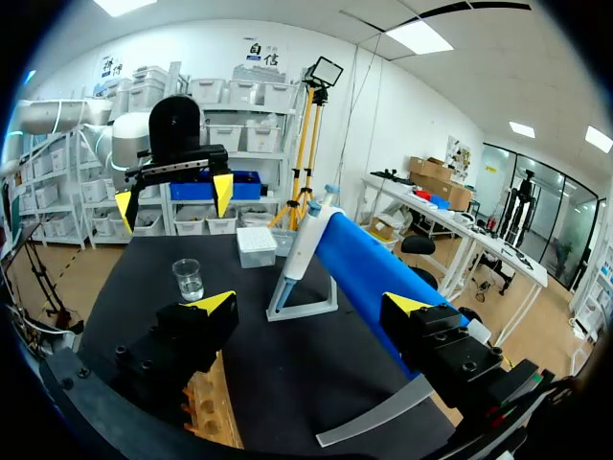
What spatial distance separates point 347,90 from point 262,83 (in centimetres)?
125.2

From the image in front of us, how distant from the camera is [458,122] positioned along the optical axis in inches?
119.65

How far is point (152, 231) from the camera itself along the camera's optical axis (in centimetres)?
144.3

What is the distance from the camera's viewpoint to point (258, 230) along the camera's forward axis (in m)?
0.62

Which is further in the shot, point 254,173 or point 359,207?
point 359,207

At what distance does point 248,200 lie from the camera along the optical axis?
1.75 metres

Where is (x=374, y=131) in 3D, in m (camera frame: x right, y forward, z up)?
(0.909, 2.550, 1.307)

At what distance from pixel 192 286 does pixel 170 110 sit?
36.0 centimetres

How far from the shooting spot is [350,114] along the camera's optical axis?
231.0cm

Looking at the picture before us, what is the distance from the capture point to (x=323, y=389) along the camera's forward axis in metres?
0.26

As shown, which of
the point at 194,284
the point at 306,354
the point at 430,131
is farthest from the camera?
the point at 430,131

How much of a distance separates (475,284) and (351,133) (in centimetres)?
254.6

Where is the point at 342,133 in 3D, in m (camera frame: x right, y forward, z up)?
(0.407, 2.395, 1.162)

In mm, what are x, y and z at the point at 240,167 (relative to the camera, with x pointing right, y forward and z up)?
(-790, 2135, 645)

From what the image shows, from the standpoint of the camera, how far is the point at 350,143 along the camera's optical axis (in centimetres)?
250.1

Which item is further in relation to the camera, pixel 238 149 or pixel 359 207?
pixel 359 207

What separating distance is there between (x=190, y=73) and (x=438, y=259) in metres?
3.81

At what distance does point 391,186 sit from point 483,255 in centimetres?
182.8

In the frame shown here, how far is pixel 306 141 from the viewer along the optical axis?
222.4 centimetres

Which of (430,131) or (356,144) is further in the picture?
(430,131)

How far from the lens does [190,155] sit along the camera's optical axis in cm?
20.1

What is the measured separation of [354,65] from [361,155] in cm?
130.6

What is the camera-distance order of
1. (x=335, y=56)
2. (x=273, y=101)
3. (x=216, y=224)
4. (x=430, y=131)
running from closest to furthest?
(x=273, y=101) → (x=216, y=224) → (x=335, y=56) → (x=430, y=131)
